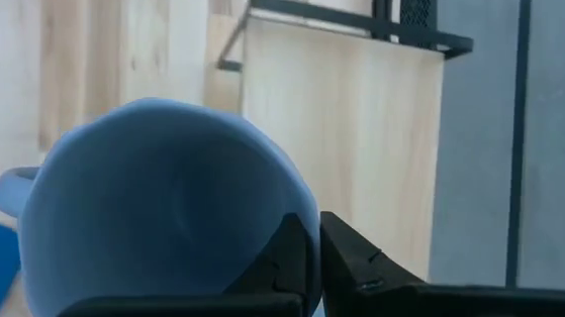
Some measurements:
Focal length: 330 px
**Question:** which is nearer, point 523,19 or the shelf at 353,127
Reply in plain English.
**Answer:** Of point 523,19 and the shelf at 353,127, the shallower in depth is the shelf at 353,127.

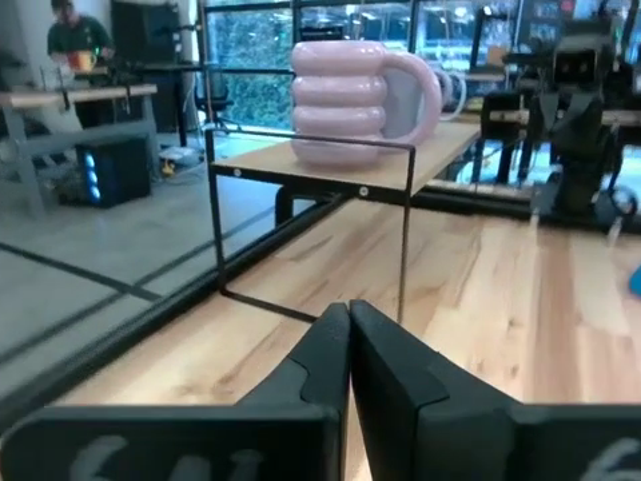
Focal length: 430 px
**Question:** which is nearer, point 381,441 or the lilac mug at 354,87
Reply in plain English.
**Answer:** Of point 381,441 and the lilac mug at 354,87, the shallower in depth is point 381,441.

